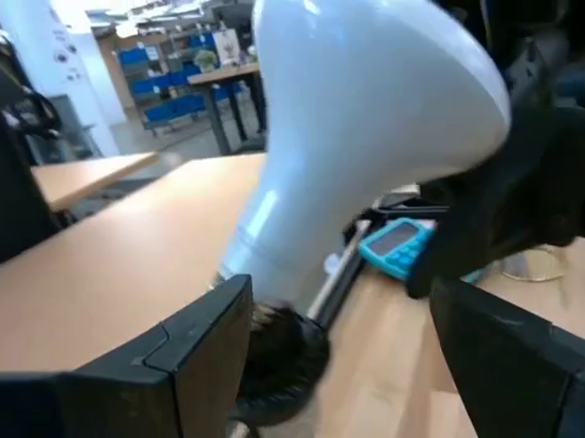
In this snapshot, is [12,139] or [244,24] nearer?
[12,139]

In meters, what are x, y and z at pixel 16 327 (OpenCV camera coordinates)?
(-0.435, 0.172, 0.633)

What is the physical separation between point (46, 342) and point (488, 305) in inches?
25.60

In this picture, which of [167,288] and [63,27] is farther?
[63,27]

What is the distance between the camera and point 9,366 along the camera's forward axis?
0.539 metres

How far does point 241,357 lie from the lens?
9.6 centimetres

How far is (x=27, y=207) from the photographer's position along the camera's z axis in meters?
0.961

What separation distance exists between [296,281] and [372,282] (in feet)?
1.347

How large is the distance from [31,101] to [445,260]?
2517 millimetres

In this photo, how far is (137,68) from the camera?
17.543 feet

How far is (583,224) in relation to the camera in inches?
6.16

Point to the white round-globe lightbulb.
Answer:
(365, 134)

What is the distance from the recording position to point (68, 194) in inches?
44.97

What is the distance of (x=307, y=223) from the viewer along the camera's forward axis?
5.04 inches

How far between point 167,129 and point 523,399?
5.920m

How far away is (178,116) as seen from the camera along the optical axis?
5.578 metres

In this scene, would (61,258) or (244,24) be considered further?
(244,24)

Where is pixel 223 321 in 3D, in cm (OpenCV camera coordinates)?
(-1.4, 2.1, 8.1)
